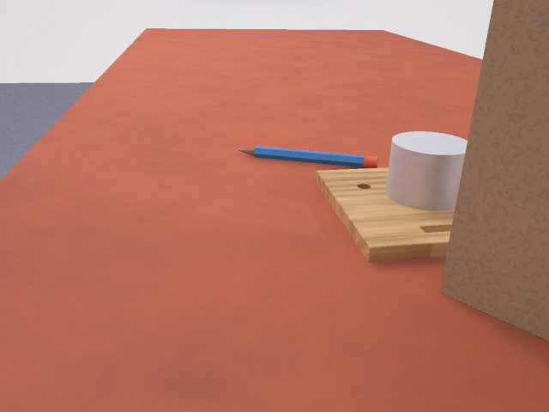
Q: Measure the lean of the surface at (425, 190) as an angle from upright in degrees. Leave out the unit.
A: 0
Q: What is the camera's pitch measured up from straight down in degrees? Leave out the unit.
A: 65
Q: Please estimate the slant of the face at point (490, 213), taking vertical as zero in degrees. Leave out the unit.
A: 0
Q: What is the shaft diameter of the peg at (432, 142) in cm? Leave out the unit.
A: 5
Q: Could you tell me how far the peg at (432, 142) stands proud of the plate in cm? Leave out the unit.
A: 4
